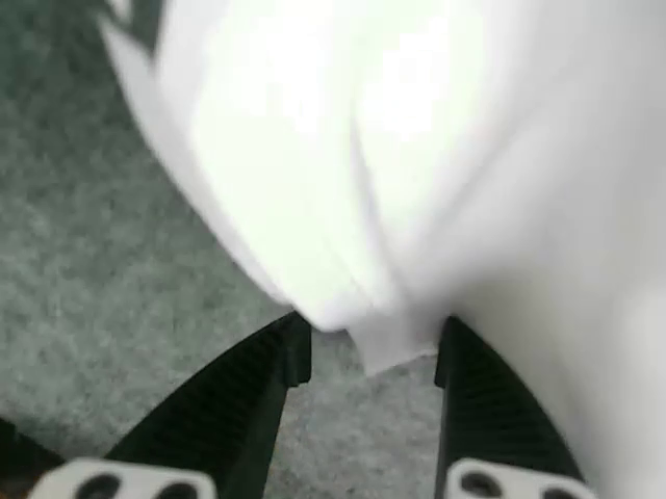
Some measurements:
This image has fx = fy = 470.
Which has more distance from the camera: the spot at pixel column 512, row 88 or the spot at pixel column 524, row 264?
the spot at pixel column 524, row 264
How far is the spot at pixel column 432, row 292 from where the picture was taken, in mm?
~116 mm
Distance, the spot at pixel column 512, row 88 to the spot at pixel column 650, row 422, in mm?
~114 mm
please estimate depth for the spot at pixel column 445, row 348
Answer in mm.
~113 mm
